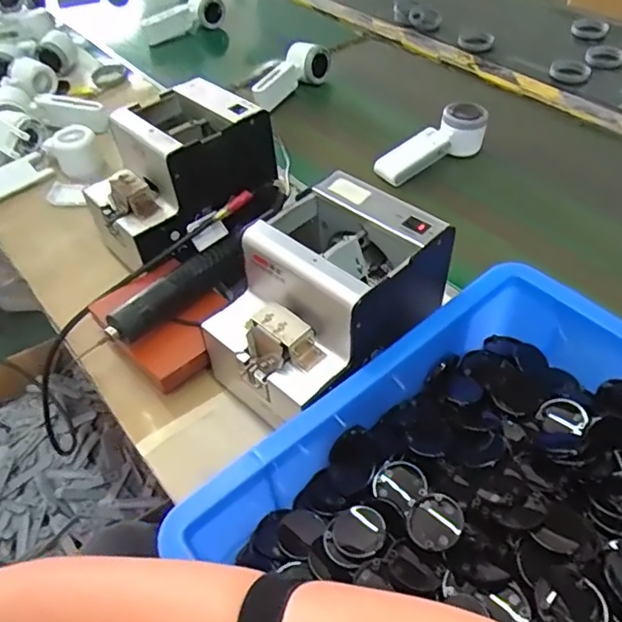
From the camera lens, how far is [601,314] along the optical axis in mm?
483

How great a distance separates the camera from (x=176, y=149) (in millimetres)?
547

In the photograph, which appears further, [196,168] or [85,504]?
[85,504]

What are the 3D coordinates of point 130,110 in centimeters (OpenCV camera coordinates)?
(-18.9, -20.9, 59.7)

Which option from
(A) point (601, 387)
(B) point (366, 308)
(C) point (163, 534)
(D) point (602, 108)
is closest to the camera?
(C) point (163, 534)

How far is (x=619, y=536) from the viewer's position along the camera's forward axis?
0.384 metres

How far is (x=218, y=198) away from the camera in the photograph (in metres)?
0.605

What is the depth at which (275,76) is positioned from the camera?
873 millimetres

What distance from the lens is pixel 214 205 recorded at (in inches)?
23.82

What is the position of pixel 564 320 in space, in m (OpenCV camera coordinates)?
(0.217, 0.008, 0.491)

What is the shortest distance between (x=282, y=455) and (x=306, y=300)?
0.136 m

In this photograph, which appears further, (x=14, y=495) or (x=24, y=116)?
(x=14, y=495)

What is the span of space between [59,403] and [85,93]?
19.72 inches

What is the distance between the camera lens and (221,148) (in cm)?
57.5

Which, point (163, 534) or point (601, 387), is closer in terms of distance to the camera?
point (163, 534)

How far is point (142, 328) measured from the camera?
522 mm

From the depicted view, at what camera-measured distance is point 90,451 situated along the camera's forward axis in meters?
0.916

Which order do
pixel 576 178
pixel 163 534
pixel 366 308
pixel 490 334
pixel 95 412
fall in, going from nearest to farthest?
pixel 163 534 < pixel 366 308 < pixel 490 334 < pixel 576 178 < pixel 95 412

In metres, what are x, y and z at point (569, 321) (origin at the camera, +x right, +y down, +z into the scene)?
(0.221, 0.009, 0.490)

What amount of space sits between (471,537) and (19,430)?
0.800 metres

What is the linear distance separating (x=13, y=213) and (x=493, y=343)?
619 mm

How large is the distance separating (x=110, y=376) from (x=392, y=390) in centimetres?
28.5

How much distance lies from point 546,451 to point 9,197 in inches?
28.26
